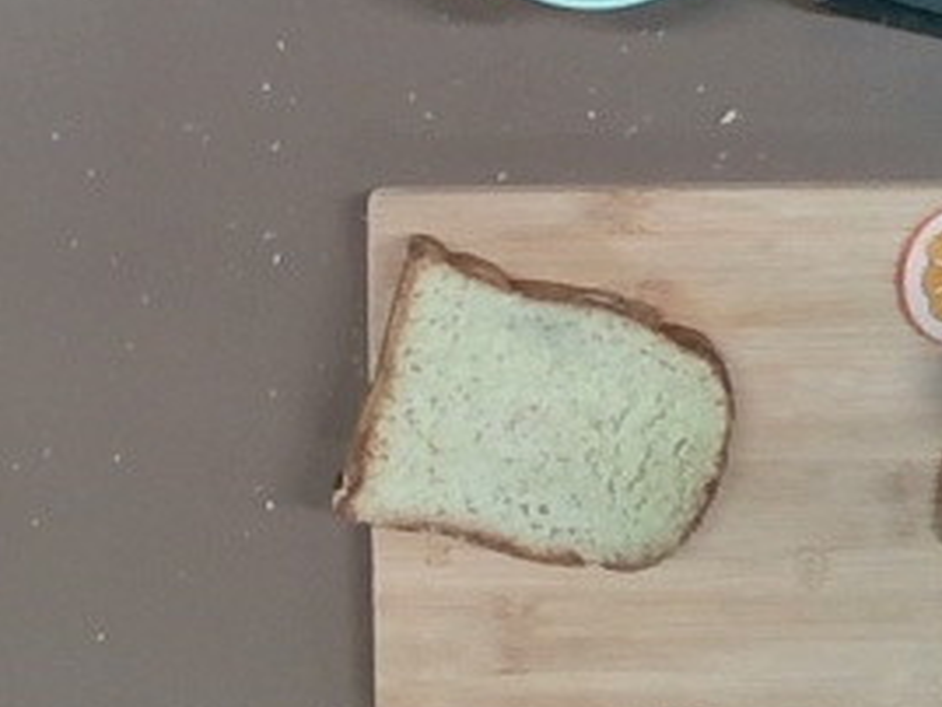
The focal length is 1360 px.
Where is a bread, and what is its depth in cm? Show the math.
Pixel: (548, 425)
Endpoints: (375, 373), (721, 476)
Size in pixels = sqrt((721 - 375)^2 + (476 - 373)^2) = 361 px
Physical size ≈ 14.0 cm
Depth = focal length * physical size / size in pixels = 1360 * 14.0 / 361 = 52.7 cm
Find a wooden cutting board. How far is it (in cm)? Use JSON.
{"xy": [803, 621], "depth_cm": 55.7}
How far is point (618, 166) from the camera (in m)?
0.532
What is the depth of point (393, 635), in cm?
56.5
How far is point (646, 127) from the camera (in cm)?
52.8
